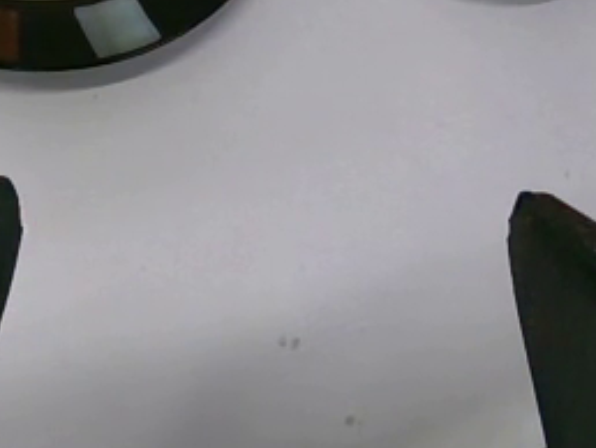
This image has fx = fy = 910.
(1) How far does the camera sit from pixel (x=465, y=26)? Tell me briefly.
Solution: Approximately 430 millimeters.
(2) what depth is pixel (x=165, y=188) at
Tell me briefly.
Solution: The depth is 365 millimeters.
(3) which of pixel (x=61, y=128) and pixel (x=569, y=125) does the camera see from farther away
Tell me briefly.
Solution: Pixel (x=569, y=125) lies farther out.
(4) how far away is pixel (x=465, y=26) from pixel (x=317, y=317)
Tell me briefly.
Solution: ~159 millimeters
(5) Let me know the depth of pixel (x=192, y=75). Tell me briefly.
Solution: That's 375 millimeters.
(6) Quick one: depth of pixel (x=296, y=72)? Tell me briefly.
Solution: Depth: 393 millimeters.
